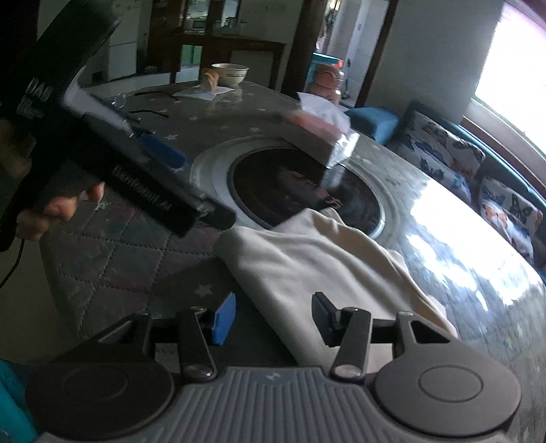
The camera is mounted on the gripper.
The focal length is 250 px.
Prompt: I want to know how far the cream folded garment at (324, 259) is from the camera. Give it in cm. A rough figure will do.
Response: It's about 24 centimetres away.

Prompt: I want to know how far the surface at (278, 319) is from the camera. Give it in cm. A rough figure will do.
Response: It's about 19 centimetres away.

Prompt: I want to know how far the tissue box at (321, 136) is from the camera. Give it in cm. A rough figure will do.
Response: It's about 40 centimetres away.

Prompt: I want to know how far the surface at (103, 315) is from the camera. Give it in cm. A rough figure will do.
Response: It's about 17 centimetres away.

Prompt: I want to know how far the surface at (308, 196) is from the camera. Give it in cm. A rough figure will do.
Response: It's about 35 centimetres away.

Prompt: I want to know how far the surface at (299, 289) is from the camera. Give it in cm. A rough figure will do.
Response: It's about 21 centimetres away.

